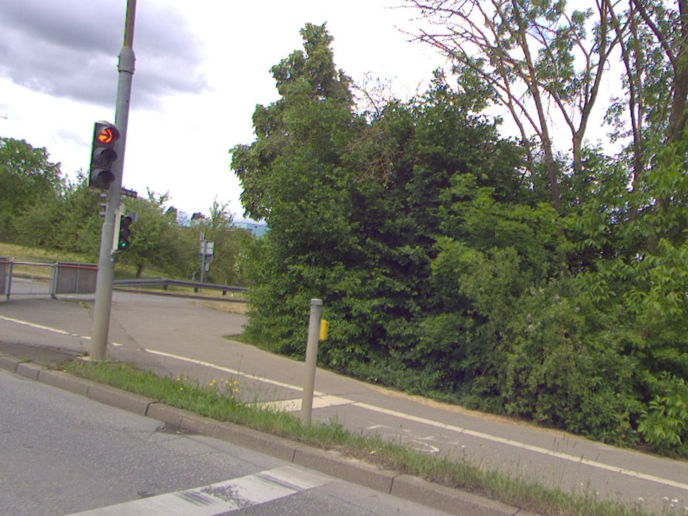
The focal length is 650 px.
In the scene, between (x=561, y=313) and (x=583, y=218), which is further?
(x=583, y=218)

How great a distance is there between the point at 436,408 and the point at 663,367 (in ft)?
11.8

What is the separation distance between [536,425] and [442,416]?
1.52 meters

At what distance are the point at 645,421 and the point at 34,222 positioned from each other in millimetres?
50052

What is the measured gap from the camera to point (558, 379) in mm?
9316

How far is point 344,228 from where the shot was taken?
12073mm

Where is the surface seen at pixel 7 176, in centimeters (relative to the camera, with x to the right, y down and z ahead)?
(-2874, -664, 6062)

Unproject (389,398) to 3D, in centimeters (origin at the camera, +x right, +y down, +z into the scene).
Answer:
(73, 214, 1010)

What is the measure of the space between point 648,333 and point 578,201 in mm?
4111

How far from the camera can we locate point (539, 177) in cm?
1363

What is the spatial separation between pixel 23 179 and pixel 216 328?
5120 cm

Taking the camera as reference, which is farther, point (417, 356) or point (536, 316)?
point (417, 356)

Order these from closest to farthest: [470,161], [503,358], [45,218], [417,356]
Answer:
[503,358] < [417,356] < [470,161] < [45,218]

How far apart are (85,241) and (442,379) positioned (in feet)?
140

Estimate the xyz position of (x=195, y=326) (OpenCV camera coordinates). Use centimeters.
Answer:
(-378, 172, 1725)

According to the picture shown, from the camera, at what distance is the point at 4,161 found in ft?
203

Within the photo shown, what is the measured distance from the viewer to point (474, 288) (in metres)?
9.20

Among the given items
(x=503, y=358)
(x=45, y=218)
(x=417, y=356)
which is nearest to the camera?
(x=503, y=358)

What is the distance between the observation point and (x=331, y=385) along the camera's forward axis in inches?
414

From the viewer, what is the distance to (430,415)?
9.07m

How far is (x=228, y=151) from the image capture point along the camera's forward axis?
25618 millimetres

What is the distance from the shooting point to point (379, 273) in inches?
471

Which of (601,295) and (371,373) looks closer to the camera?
(601,295)
